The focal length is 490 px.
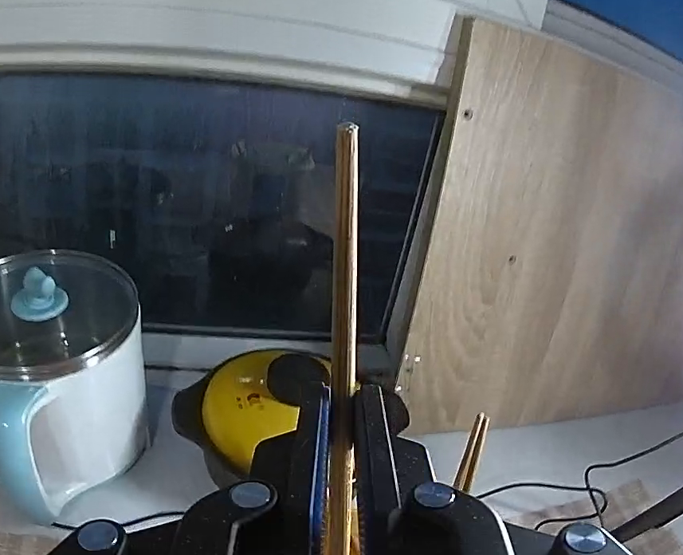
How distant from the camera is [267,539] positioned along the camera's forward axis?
0.07m

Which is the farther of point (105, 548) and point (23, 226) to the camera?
point (23, 226)

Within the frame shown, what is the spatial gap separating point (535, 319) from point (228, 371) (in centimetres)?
31.0

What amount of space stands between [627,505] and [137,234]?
614 mm

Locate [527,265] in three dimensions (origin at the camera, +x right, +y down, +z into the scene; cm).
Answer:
(18.1, -1.2, 45.5)

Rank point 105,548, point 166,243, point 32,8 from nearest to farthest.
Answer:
point 105,548 < point 32,8 < point 166,243

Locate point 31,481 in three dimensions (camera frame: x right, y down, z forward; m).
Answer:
(-0.208, 0.137, 0.262)

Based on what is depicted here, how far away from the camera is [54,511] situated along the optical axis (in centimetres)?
29.1

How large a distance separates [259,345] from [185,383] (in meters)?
0.10

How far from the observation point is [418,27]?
0.37 m

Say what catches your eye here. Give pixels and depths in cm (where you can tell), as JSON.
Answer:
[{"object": "wooden chopstick", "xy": [347, 265]}, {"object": "yellow lidded pot", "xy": [247, 400], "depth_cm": 37.1}]

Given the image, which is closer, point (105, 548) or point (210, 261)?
point (105, 548)

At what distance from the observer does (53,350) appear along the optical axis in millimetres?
295

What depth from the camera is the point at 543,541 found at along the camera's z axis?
0.07m

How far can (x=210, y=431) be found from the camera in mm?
361

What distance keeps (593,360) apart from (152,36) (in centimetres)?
57.2

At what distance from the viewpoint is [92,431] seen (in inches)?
12.71

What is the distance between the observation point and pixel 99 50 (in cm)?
33.4
